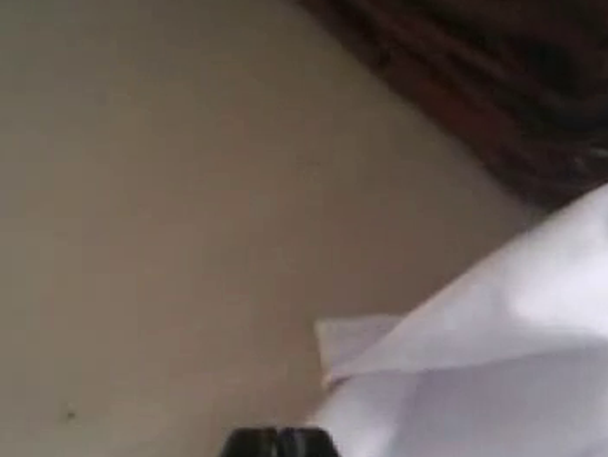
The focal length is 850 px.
The distance between the camera and pixel (450, 241) comes out to 0.214 m.
Comparing pixel (176, 95) with pixel (540, 382), the nearer to the camera is pixel (540, 382).
From the lens, pixel (565, 154) is about 0.193 m away.
Taking depth into account, pixel (565, 154) and pixel (103, 28) are 0.142 m apart.
